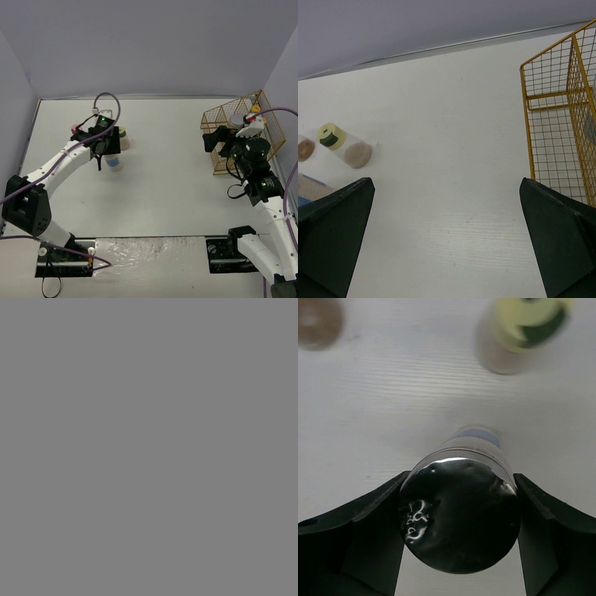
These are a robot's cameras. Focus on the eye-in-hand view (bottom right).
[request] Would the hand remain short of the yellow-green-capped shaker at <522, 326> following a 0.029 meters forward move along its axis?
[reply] Yes
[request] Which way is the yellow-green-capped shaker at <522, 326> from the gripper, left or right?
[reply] Right, as far as I can tell.
